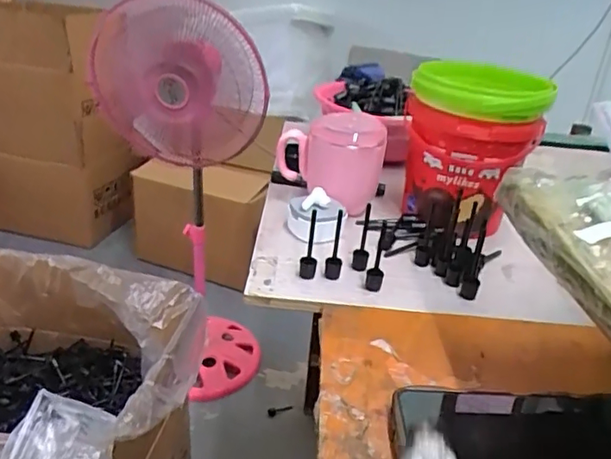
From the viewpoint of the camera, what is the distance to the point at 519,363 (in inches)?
15.06

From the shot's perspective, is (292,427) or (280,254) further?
(292,427)

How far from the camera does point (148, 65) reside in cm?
101.0

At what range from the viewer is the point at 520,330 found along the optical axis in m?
0.423

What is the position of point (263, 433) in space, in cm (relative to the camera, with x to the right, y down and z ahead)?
(-9.2, 44.9, 119.8)

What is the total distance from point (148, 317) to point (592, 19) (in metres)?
1.298

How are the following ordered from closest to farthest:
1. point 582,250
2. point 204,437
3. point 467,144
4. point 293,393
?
point 582,250 → point 467,144 → point 204,437 → point 293,393

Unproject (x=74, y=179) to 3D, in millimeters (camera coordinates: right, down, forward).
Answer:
(-699, -150, 1649)

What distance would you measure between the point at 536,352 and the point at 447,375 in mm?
76

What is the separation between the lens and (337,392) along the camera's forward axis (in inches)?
13.76

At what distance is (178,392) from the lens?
0.749 meters

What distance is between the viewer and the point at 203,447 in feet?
3.763

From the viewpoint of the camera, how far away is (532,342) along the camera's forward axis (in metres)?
0.409

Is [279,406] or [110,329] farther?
[279,406]

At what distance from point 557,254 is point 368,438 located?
15.0 cm

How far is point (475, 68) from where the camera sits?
0.567m

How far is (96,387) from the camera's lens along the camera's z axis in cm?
90.5

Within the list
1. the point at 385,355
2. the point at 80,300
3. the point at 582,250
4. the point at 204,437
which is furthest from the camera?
the point at 204,437

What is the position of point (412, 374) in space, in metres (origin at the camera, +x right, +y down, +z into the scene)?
(0.073, 0.099, 0.372)

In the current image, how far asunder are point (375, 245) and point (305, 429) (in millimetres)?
800

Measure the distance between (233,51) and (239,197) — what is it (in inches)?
22.70

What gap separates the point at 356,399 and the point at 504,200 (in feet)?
0.526

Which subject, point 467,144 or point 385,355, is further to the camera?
point 467,144
